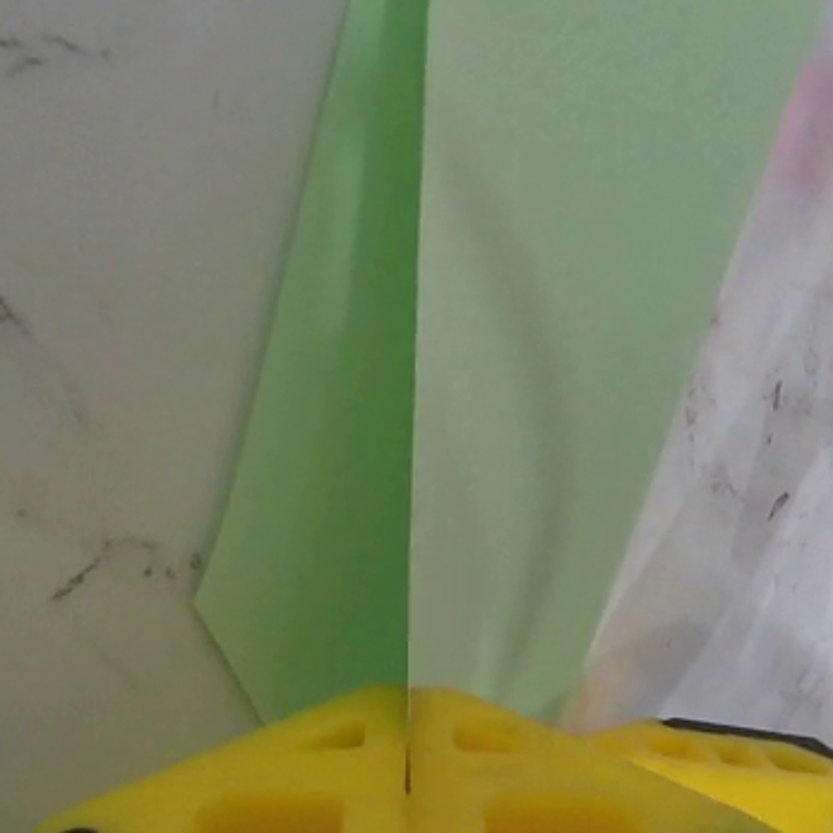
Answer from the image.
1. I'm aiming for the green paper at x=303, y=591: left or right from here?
left
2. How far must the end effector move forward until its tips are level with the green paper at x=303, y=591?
0.011 m
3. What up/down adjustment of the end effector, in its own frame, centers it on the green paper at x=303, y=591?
up: 0.010 m
